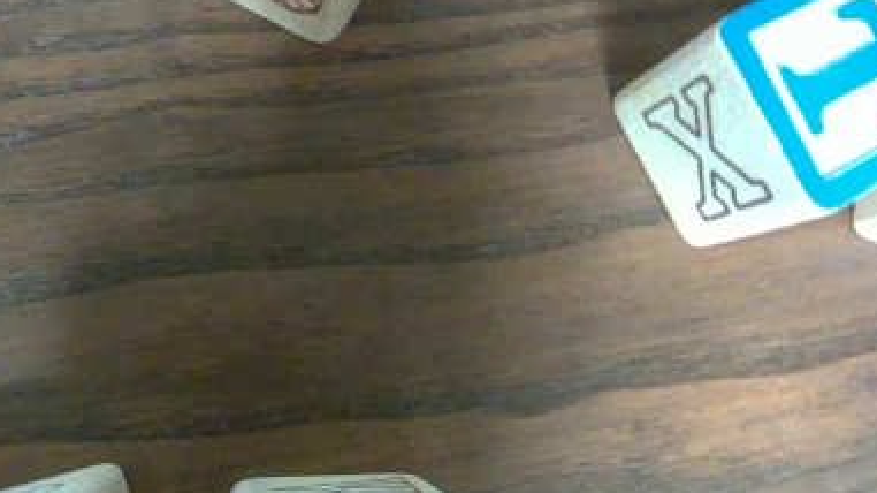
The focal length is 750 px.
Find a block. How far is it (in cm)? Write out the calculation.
Position in the image: (804, 102)
Edges: (739, 12), (845, 206)
Span in pixels = sqrt((845 - 739)^2 + (206 - 12)^2) = 221 px
Physical span ≈ 3.0 cm
Depth = focal length * physical span / span in pixels = 750 * 3.0 / 221 = 10.2 cm
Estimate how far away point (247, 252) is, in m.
0.119
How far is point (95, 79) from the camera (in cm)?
11.8
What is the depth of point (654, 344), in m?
0.127
